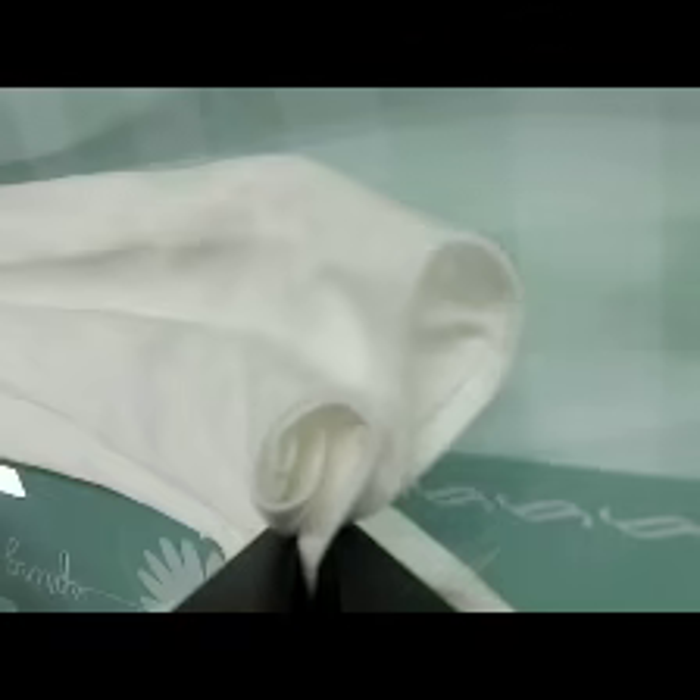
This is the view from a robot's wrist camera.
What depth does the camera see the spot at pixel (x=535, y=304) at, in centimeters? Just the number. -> 22.1
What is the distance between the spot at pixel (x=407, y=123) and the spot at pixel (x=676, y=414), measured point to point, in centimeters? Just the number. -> 11.8
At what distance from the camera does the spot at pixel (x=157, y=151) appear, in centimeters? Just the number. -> 29.4
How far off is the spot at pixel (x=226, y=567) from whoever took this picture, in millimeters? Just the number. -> 152
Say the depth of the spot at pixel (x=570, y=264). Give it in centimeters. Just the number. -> 21.0
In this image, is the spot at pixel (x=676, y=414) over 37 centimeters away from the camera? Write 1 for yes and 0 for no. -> 0
